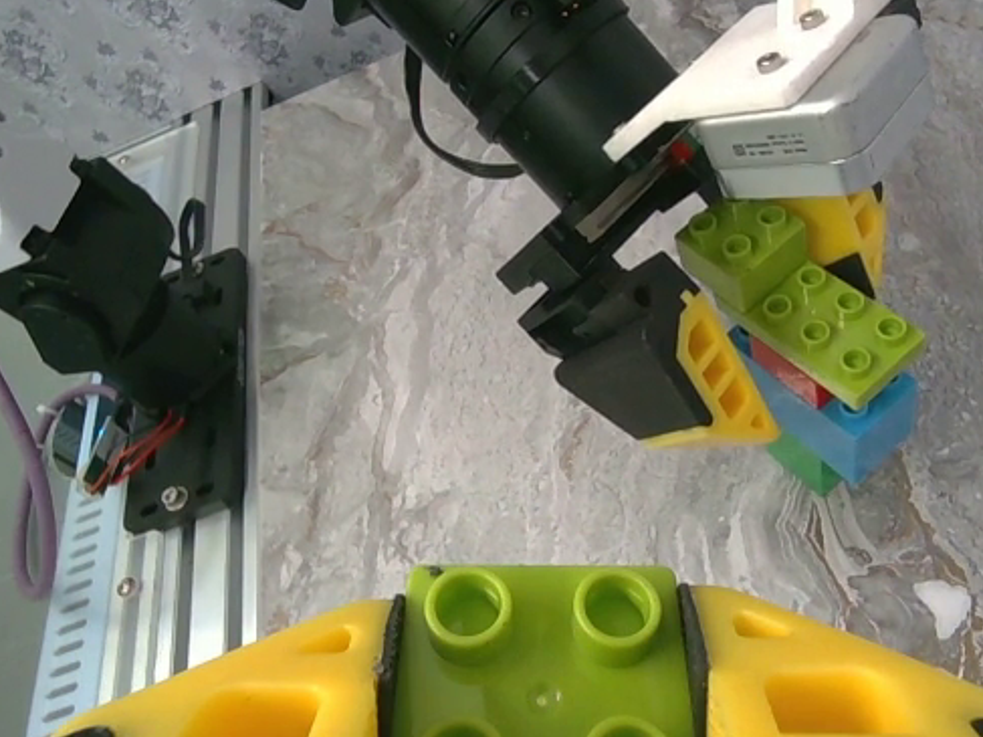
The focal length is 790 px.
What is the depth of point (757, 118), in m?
0.185
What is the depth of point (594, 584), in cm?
8.6
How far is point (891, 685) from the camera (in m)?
0.067
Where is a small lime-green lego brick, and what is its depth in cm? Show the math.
Pixel: (739, 247)
Endpoints: (709, 211), (781, 282)
Size in pixels = √((781 − 709)² + (282 − 211)²) = 101 px
True size ≈ 3.4 cm
Depth = focal length × true size / size in pixels = 790 × 3.4 / 101 = 26.6 cm
